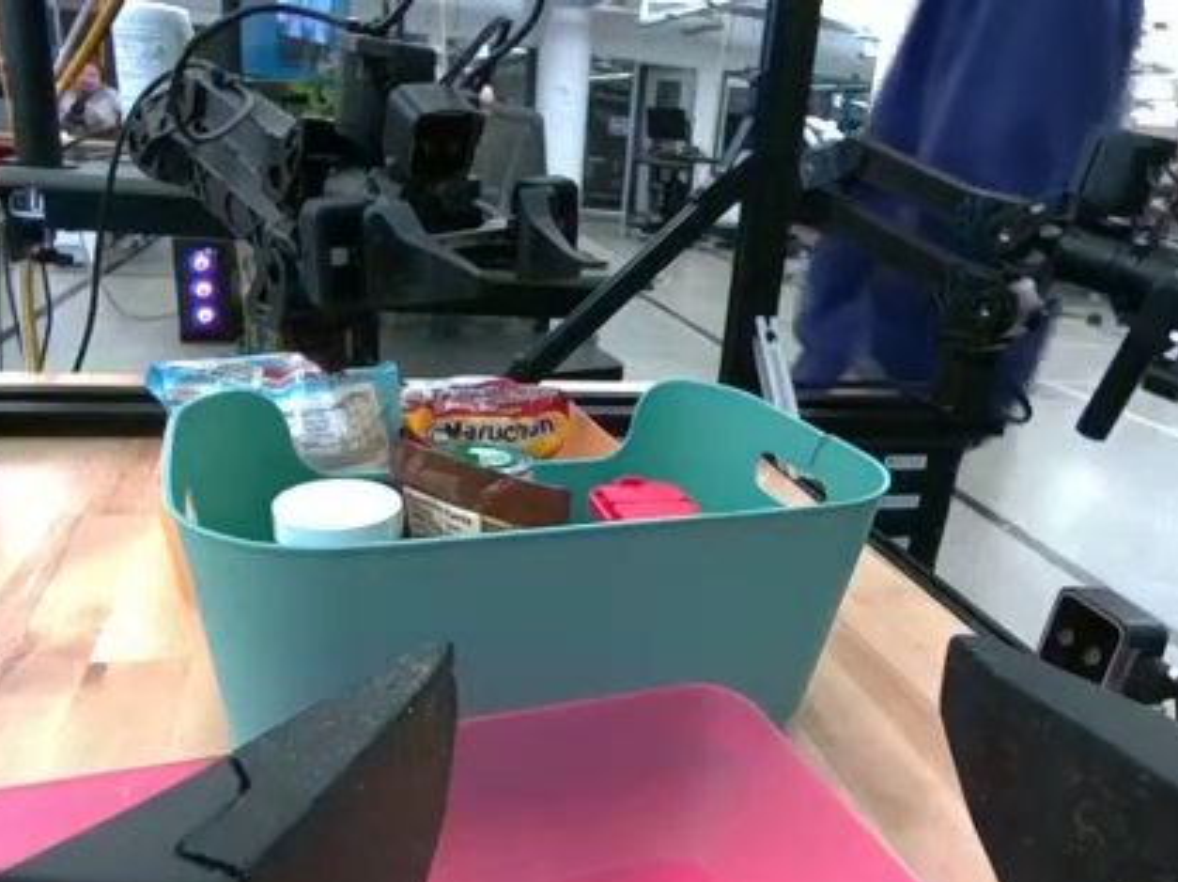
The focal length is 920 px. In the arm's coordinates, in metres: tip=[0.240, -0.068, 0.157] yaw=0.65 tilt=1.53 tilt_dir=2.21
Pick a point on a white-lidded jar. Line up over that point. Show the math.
White-lidded jar: pixel (336, 514)
Where the gripper would land: below the picture
Offset right in the picture ≈ -0.104 m
Offset up in the picture ≈ 0.199 m
Picture right, in the arm's axes = (cos(yaw), sin(yaw)) = (cos(0.65), sin(0.65)) = (0.796, 0.605)
Picture up, in the arm's axes = (-sin(yaw), cos(yaw)) = (-0.605, 0.796)
Move = offset right * picture right + offset up * picture up = -0.104 * (0.796, 0.605) + 0.199 * (-0.605, 0.796) = (-0.203, 0.095) m
Target = tip + move = (0.240, -0.068) + (-0.203, 0.095) = (0.037, 0.027) m
Length of the move = sqrt((-0.203)^2 + 0.095^2) = 0.224 m
Lined up before the move (within 0.02 m)? 0.224 >= 0.02, so no
